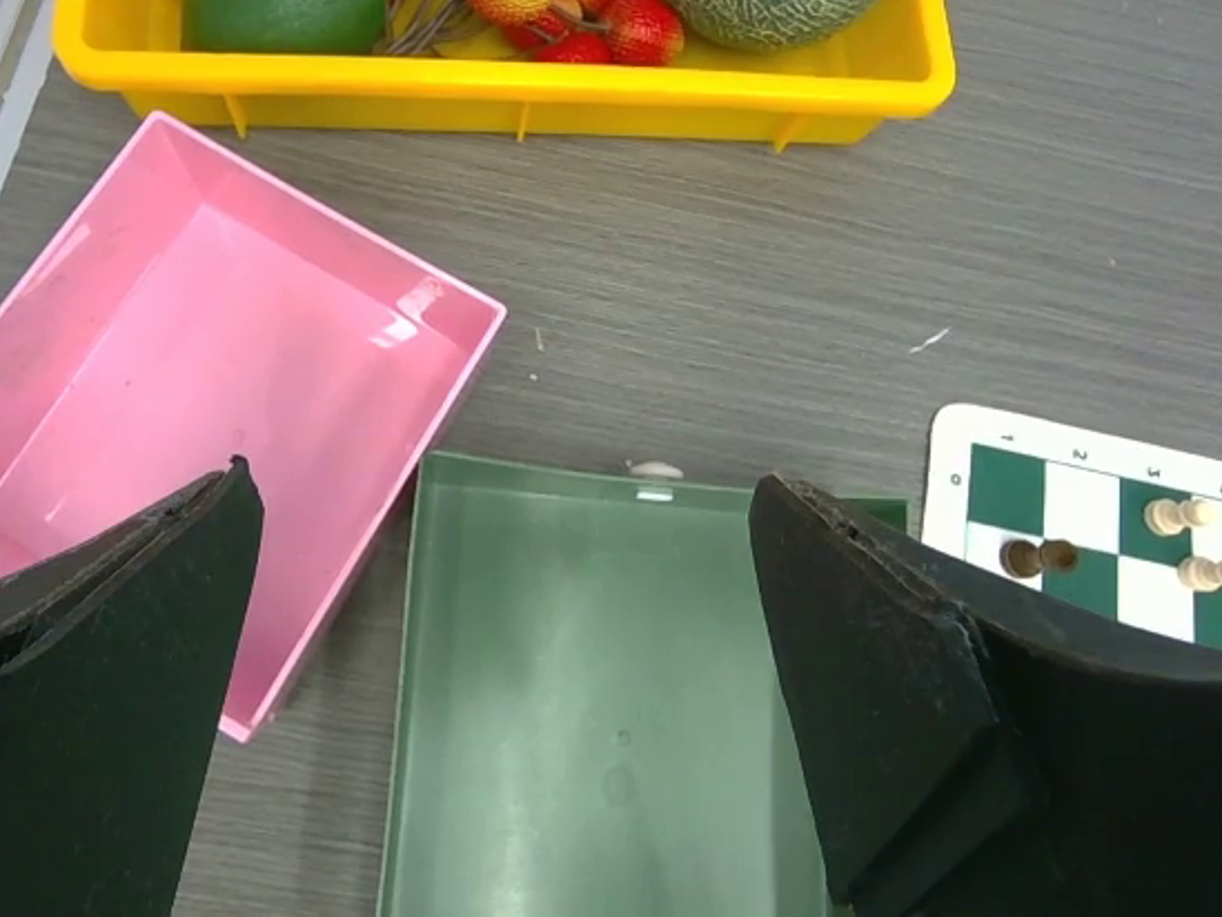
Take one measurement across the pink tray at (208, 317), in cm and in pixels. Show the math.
True span: about 15.9 cm
Opposite edges: (1, 307), (376, 527)
Span in the image = sqrt((376 - 1)^2 + (527 - 307)^2) = 435 px
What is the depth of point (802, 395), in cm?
39.9
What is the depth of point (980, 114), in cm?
45.0
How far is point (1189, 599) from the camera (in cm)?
39.2
